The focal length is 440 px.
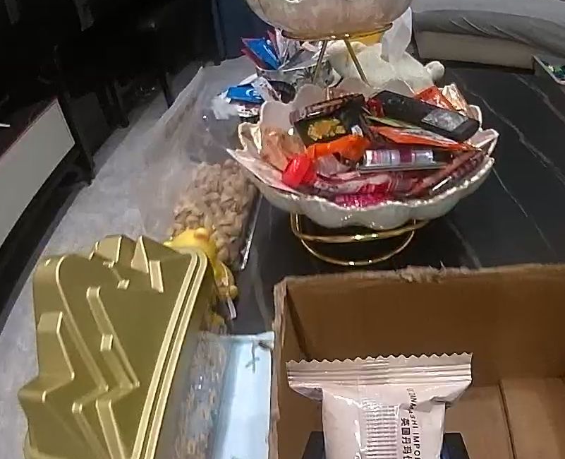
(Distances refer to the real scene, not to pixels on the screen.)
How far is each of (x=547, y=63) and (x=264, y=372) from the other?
1.751 metres

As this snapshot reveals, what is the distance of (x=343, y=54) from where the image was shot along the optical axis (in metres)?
0.755

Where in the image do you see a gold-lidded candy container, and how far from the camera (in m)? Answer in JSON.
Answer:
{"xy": [108, 364], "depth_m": 0.260}

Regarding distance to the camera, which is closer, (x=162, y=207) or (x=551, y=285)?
(x=551, y=285)

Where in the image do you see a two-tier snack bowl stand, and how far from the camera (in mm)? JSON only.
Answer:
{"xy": [365, 159], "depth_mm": 411}

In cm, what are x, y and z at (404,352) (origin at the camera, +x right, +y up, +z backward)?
(8.6, -8.6, -29.1)

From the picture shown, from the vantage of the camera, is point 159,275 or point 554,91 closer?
point 159,275

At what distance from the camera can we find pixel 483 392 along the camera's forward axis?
1.032 ft

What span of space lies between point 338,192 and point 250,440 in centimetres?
24.0

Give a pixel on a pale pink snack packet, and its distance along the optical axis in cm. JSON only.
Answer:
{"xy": [383, 449], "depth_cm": 8.9}

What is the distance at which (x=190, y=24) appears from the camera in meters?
2.078

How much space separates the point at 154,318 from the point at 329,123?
12.55 inches

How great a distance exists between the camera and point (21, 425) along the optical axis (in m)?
0.868

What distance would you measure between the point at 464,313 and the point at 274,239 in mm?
298

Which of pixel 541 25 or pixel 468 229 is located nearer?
pixel 468 229

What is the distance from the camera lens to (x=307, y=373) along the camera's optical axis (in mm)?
111

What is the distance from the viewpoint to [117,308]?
275 millimetres

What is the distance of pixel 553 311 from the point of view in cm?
24.8

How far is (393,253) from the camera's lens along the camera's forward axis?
0.468 meters

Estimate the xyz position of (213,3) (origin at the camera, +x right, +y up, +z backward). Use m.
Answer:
(-0.454, 1.296, -2.233)
